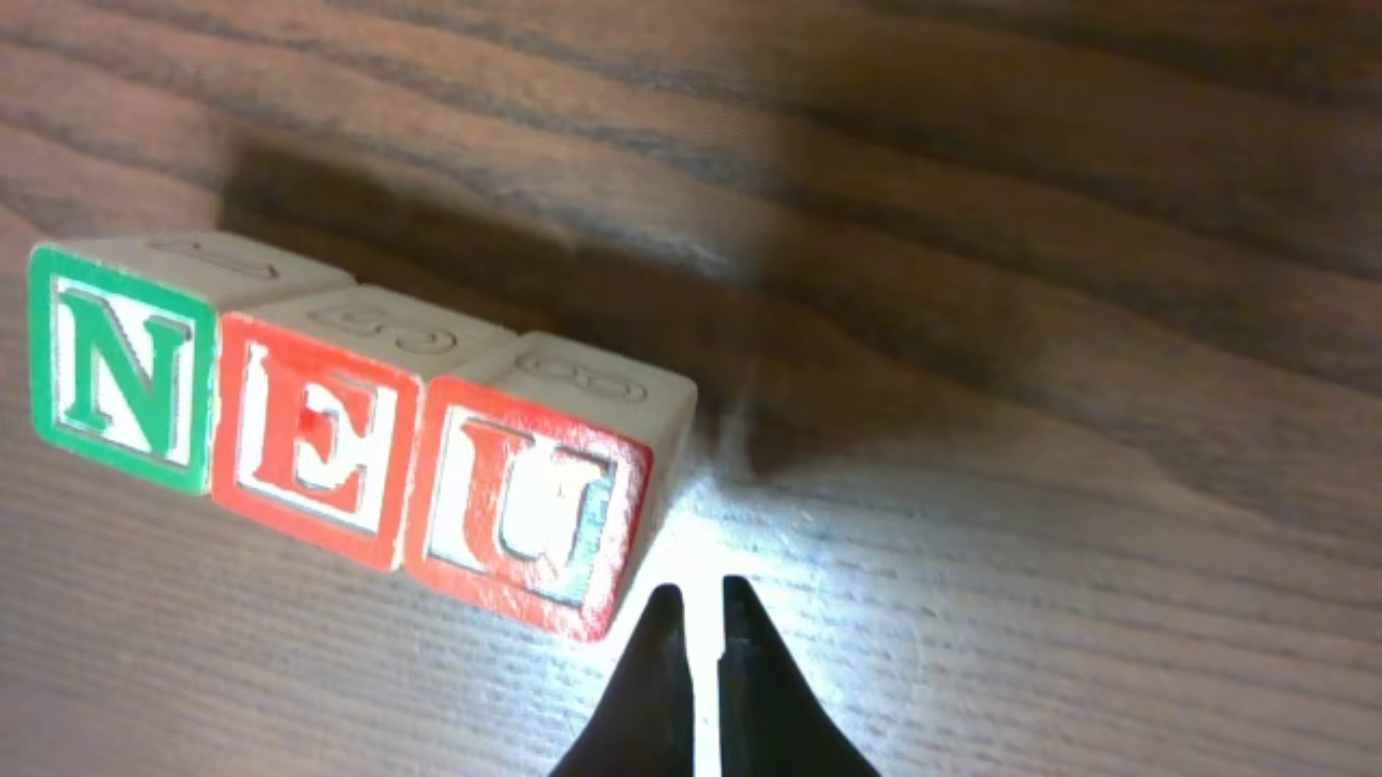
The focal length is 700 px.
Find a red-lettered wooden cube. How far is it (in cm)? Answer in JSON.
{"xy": [333, 355], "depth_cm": 8.8}
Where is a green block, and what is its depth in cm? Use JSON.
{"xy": [122, 331], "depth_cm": 9.4}
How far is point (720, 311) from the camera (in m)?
0.108
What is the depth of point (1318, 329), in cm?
9.3
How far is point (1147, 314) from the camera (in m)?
0.097
